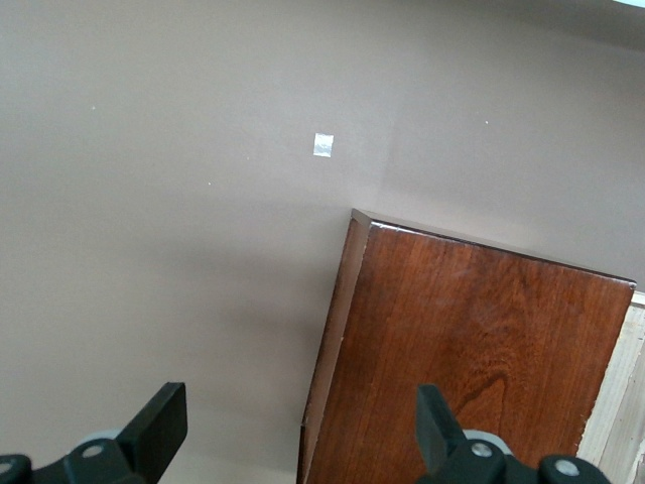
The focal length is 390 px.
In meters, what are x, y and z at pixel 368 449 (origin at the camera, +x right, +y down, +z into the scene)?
(0.041, 0.195, 0.374)

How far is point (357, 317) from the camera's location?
35.6 cm

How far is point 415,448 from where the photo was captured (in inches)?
14.79

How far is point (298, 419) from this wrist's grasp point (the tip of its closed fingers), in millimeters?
478

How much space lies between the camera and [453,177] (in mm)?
550

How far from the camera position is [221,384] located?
23.02 inches

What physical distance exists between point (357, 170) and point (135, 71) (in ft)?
1.074

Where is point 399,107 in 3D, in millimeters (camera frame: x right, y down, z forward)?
(102, -191, 535)

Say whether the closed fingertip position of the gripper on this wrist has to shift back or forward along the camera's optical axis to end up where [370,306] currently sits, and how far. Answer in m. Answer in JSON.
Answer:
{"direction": "forward", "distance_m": 0.190}

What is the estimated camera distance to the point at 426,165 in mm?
547

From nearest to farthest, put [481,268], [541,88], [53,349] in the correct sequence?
[481,268] < [541,88] < [53,349]

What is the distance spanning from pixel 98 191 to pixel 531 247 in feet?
2.046

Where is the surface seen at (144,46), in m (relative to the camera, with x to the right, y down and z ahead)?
(-0.241, -0.266, 0.516)

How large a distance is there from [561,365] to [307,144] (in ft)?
1.293

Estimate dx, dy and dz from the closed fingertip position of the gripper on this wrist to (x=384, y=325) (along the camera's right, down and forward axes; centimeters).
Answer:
(6.4, 1.0, 19.3)

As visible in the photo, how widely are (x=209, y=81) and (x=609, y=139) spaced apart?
56.4 centimetres

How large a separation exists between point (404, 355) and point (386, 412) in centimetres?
5.9

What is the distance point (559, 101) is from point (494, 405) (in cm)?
42.5

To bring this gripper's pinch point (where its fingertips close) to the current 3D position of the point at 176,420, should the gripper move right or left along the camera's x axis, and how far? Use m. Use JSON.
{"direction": "left", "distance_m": 0.044}

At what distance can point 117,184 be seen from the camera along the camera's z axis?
540 mm

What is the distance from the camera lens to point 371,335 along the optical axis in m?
0.358

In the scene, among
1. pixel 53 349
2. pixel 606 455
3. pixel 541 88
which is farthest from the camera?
pixel 53 349

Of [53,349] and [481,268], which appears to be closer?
[481,268]

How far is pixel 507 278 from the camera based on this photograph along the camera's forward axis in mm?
354

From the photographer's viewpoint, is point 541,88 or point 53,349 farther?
point 53,349

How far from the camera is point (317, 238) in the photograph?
55.7cm
